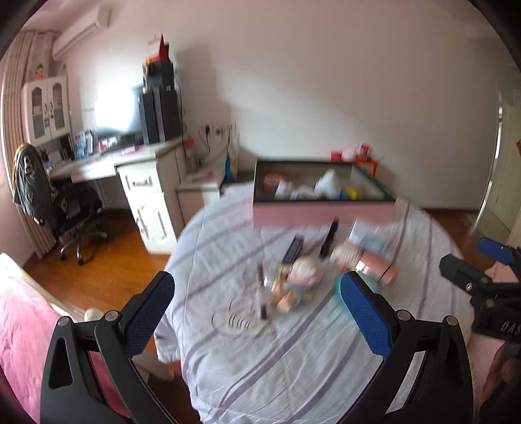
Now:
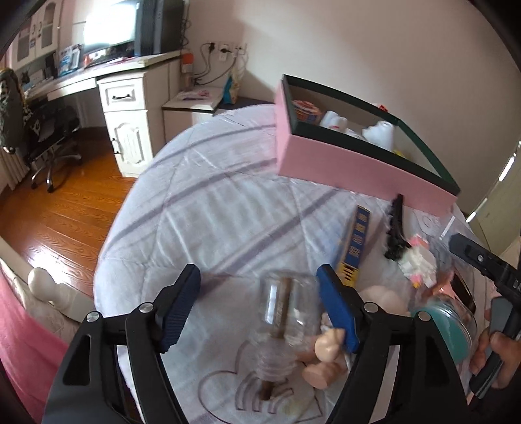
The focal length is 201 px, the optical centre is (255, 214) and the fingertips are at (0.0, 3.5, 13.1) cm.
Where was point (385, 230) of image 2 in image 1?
[323, 242]
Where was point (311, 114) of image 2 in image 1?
[275, 183]
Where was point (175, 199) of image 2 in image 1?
[200, 245]
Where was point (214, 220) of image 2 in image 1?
[220, 252]
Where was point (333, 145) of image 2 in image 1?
[278, 204]
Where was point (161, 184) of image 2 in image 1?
[192, 241]
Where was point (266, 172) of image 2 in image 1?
[246, 227]
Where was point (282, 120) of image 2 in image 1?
[253, 195]
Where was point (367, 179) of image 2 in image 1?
[312, 216]
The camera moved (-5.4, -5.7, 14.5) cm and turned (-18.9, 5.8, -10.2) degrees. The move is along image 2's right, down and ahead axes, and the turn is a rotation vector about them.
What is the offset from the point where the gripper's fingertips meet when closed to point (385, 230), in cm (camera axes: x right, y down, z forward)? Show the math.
In image 1: (323, 242)
Lens distortion: too large to triangulate
Estimated depth ≈ 17.2 cm
Right of the camera ≈ 13.1 cm
Down from the camera ≈ 1.6 cm
From the fingertips = (right, down, depth) - fingertips = (13.1, 1.6, 17.2) - (0.0, 3.5, 13.1) = (13.1, -1.9, 4.1) cm
Between the fingers? no
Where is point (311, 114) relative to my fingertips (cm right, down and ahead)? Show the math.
In image 1: (275, 183)
Lens distortion: too large to triangulate
Estimated depth ≈ 27.0 cm
Right of the camera ≈ 8.4 cm
Down from the camera ≈ -15.1 cm
From the fingertips = (right, down, depth) - fingertips = (8.4, -15.1, 27.0) - (0.0, 3.5, 13.1) = (8.4, -18.6, 13.9) cm
Between the fingers? no
